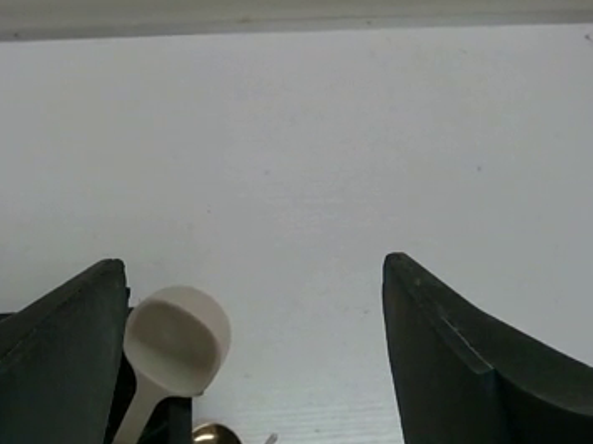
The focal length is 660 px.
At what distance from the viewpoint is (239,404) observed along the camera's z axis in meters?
0.429

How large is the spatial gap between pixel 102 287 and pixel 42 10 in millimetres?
556

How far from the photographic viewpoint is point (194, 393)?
0.937 feet

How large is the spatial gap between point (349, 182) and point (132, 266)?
7.09 inches

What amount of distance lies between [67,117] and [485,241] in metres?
0.351

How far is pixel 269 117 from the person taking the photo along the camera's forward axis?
21.94 inches

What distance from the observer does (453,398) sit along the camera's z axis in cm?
9.0

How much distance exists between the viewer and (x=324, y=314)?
0.467 metres

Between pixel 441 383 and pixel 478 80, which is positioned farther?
pixel 478 80

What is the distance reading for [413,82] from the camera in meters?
0.589

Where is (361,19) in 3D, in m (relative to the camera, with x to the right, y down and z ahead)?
(0.065, -0.202, 0.649)

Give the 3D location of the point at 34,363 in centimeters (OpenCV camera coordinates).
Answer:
(-3.7, 2.0, 9.3)

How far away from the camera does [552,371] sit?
8.3 cm

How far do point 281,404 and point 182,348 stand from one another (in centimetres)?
16.7

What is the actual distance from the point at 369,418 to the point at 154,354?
0.192 meters

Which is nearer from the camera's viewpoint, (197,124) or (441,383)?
(441,383)

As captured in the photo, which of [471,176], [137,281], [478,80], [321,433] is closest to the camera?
[321,433]

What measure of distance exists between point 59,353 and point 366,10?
60.6 cm

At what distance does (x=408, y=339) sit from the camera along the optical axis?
4.77 inches

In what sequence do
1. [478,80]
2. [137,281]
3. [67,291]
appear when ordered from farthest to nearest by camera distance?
[478,80] > [137,281] > [67,291]

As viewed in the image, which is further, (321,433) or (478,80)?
(478,80)

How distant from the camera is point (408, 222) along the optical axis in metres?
0.511

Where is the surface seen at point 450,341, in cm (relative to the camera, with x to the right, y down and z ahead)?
(2.1, 1.7, 9.4)
